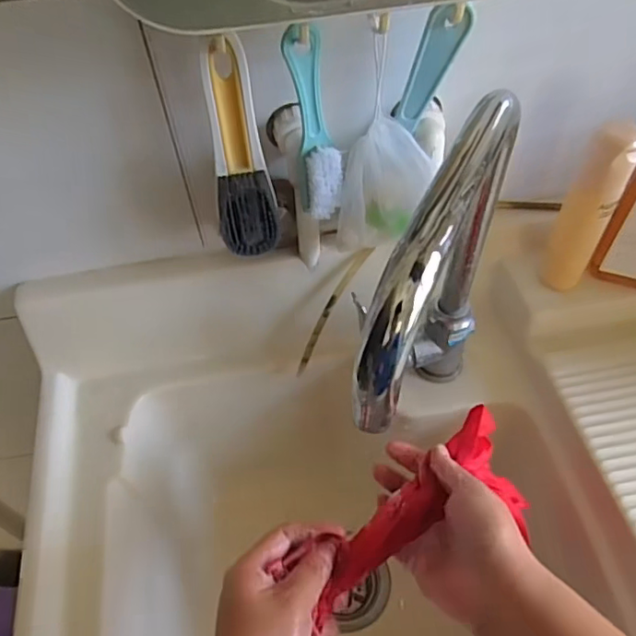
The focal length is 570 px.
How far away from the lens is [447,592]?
1.151ft

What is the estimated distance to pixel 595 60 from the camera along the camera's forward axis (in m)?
0.515

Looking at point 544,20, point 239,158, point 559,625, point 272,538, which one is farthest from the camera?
point 544,20

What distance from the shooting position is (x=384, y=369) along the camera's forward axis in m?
0.249

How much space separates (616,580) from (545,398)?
0.521ft

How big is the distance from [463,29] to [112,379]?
45.5 cm

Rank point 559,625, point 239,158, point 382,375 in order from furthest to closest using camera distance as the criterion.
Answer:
1. point 239,158
2. point 559,625
3. point 382,375

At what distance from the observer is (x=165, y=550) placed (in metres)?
0.606

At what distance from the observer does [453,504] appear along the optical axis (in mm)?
362

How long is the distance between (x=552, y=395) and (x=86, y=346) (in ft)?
1.511

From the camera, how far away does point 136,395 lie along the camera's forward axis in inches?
22.90

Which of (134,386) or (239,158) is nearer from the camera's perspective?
(239,158)

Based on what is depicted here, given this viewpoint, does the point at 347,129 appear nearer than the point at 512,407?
Yes

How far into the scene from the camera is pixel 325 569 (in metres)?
0.357

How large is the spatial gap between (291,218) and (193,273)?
0.122 metres

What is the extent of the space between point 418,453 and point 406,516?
5.8cm

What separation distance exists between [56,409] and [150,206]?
22.0 cm

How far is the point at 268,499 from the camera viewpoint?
2.548 ft

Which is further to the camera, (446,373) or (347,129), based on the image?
(446,373)

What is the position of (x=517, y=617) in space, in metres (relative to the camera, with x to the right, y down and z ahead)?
(0.109, 0.164, 0.310)

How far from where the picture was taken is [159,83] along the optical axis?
1.393ft

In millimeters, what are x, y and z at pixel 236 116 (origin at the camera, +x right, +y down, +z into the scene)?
(-59, -147, 413)

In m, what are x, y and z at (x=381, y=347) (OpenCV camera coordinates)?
(0.027, 0.013, 0.245)
